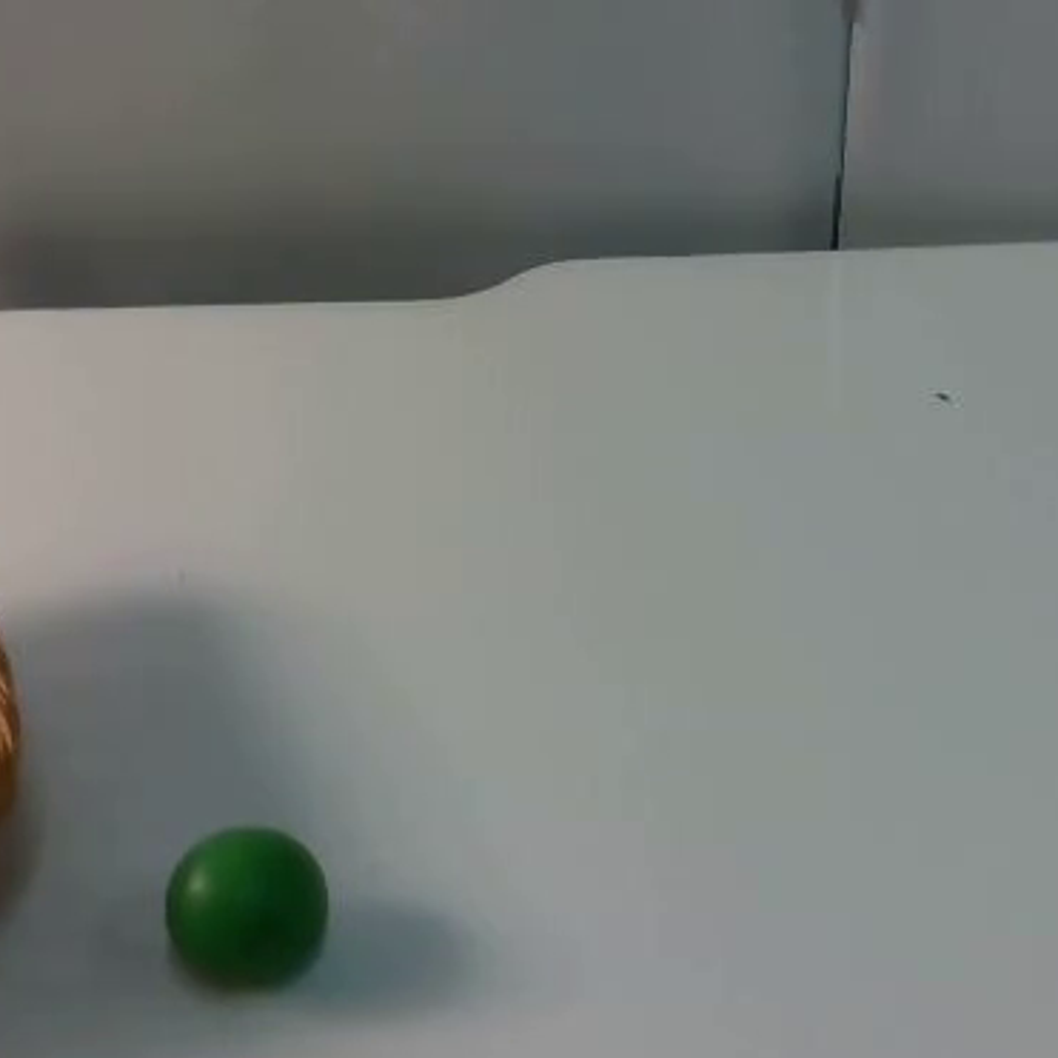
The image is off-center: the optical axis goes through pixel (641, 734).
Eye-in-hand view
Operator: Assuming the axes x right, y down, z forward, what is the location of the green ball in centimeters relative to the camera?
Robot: (-10.5, 4.2, 46.6)
